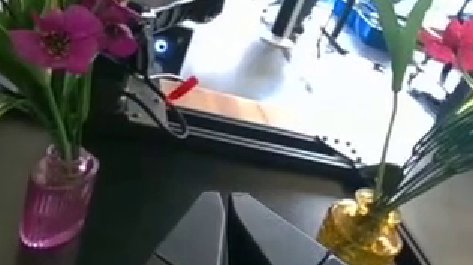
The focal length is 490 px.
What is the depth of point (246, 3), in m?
4.463
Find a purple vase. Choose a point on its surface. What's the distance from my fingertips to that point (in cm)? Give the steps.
Where the fingertips would meet: pixel (232, 219), depth ≈ 10.9 cm
Purple vase: pixel (57, 198), depth ≈ 39.1 cm
Ahead = object depth − fingertip depth = 39.1 − 10.9 = 28.2 cm
Right of the fingertips ≈ -11.3 cm
Down from the fingertips ≈ 3.2 cm
Straight-line distance = √(ahead² + right² + down²) = √(28.2² + (-11.3)² + 3.2²) = 30.5 cm
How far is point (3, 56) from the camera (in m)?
0.265
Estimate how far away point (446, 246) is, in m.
2.177
